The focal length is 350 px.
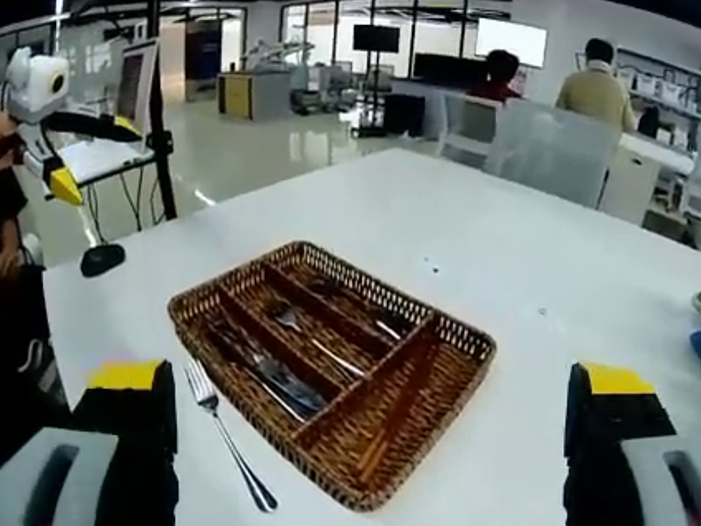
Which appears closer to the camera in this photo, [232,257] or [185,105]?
[232,257]

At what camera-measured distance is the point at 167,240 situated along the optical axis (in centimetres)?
63.8

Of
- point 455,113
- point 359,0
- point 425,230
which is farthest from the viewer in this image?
point 359,0

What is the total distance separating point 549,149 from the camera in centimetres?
102.6

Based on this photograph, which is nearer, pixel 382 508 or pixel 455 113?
pixel 382 508

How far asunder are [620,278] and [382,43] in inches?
164.56

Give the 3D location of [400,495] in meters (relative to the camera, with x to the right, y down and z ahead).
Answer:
(0.045, 0.231, 0.285)

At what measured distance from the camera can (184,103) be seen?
18.169 ft

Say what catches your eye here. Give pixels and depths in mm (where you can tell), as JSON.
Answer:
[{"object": "white table", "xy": [546, 290], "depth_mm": 559}, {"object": "brown wicker cutlery tray", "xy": [455, 396]}]

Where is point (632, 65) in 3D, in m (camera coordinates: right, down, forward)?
(3.927, -2.570, 3.044)

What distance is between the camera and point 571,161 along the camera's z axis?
3.215ft

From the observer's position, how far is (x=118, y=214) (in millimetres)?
2356

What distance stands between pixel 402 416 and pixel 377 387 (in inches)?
1.79

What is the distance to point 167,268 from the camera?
0.566m

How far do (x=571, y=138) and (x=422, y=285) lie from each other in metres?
0.878

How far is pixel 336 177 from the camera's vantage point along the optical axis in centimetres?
95.2

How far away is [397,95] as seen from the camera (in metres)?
4.348

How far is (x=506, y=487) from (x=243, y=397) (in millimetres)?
285
